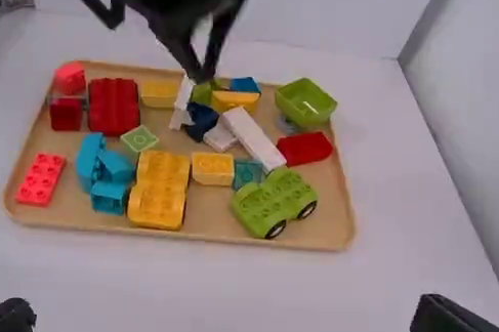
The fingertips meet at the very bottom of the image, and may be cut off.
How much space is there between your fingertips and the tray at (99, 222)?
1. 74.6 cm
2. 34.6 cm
2
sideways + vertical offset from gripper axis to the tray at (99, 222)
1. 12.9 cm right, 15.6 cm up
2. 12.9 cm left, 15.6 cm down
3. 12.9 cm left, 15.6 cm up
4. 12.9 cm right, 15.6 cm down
2
